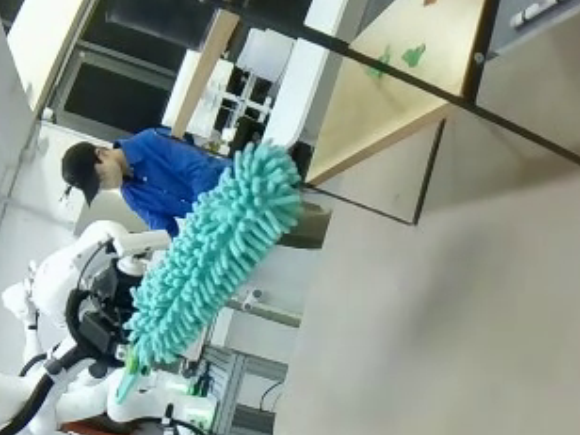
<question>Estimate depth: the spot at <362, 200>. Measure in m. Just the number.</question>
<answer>1.121</answer>
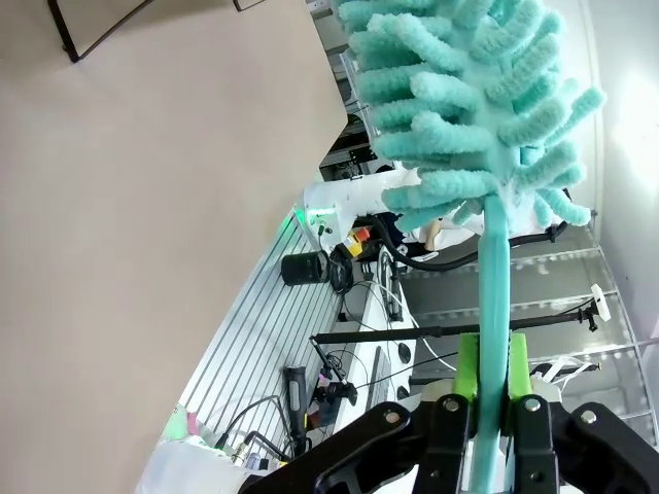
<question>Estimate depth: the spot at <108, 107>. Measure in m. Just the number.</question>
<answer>0.348</answer>
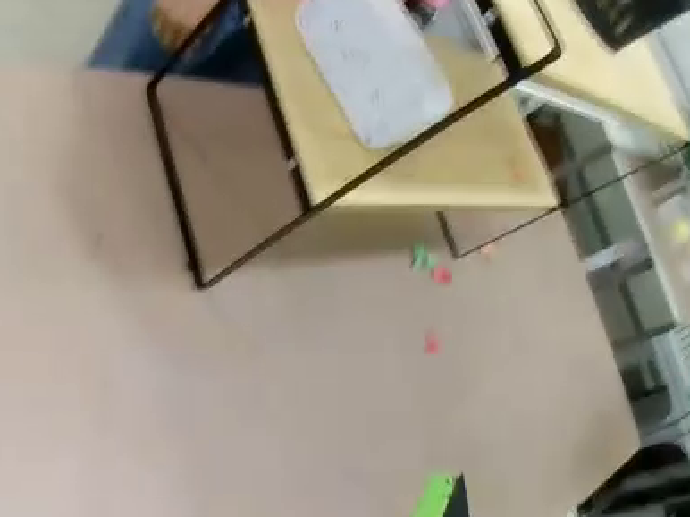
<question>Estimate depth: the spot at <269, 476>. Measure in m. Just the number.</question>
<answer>0.560</answer>
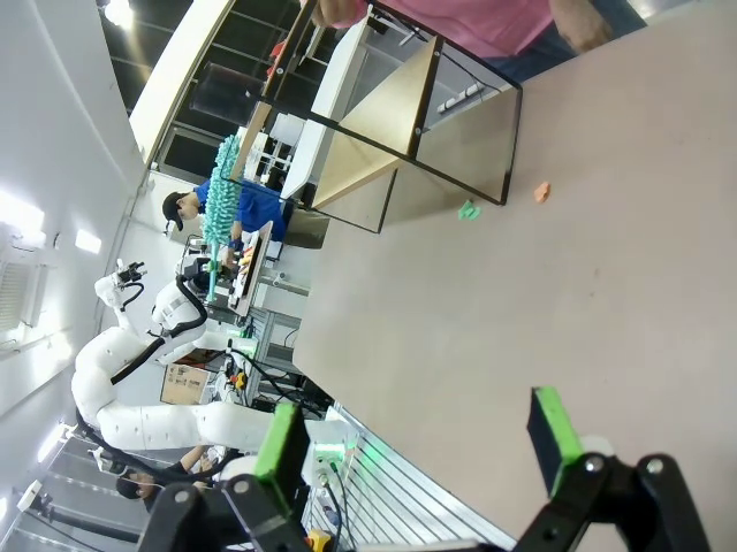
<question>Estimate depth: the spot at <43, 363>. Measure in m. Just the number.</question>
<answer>3.324</answer>
